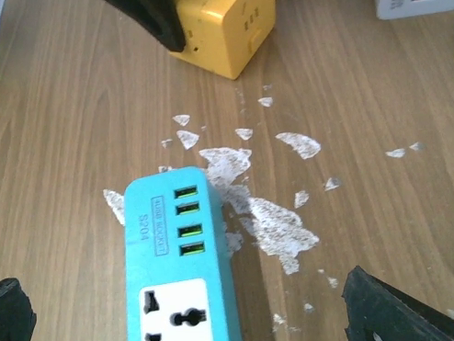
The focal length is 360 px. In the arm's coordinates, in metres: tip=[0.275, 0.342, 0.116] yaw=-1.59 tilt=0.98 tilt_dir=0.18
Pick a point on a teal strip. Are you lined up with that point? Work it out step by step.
Teal strip: at (181, 273)
Where the gripper would land if it went straight down: (238, 326)
Offset right in the picture: about -0.023 m
Offset up in the picture: about 0.024 m
Picture right, in the arm's axes = (cos(yaw), sin(yaw)) = (cos(-1.59), sin(-1.59)) = (-0.019, -1.000)
Picture up, in the arm's axes = (-sin(yaw), cos(yaw)) = (1.000, -0.019)
Move = offset right * picture right + offset up * picture up = -0.023 * (-0.019, -1.000) + 0.024 * (1.000, -0.019) = (0.024, 0.023) m
Goal = tip + move = (0.275, 0.342) + (0.024, 0.023) = (0.299, 0.365) m
Distance to move = sqrt(0.024^2 + 0.023^2) = 0.033 m
Lined up (within 0.02 m)? 0.033 >= 0.02, so no
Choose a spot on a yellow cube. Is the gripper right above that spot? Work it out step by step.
Yellow cube: at (223, 3)
Where the gripper would land if it went straight down: (238, 326)
Offset right in the picture: about 0.011 m (measured in the arm's xy plane; from this camera angle, the point appears left of the landing spot)
Offset up in the picture: about 0.169 m
Picture right, in the arm's axes = (cos(yaw), sin(yaw)) = (cos(-1.59), sin(-1.59)) = (-0.019, -1.000)
Picture up, in the arm's axes = (-sin(yaw), cos(yaw)) = (1.000, -0.019)
Move = offset right * picture right + offset up * picture up = 0.011 * (-0.019, -1.000) + 0.169 * (1.000, -0.019) = (0.169, -0.014) m
Goal = tip + move = (0.275, 0.342) + (0.169, -0.014) = (0.444, 0.328) m
Distance to move = sqrt(0.169^2 + (-0.014)^2) = 0.170 m
Lined up (within 0.02 m)? 0.170 >= 0.02, so no
